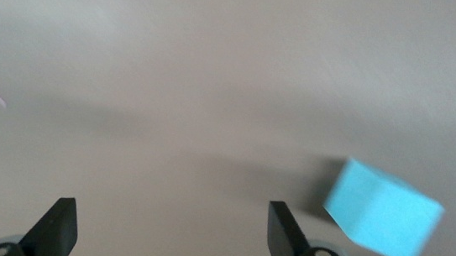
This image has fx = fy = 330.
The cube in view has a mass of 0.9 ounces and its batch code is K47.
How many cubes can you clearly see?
I can clearly see one cube.
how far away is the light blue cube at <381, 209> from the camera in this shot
The light blue cube at <381, 209> sits about 278 mm away.
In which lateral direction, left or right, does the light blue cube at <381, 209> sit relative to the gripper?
Right.
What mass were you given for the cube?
0.9 ounces
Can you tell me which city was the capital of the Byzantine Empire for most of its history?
Constantinople
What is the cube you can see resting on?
The cube is resting on a plain, greyish surface.
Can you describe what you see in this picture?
A light blue cube sits on a plain, greyish surface, with the two black fingers of my gripper showing at the bottom edge.
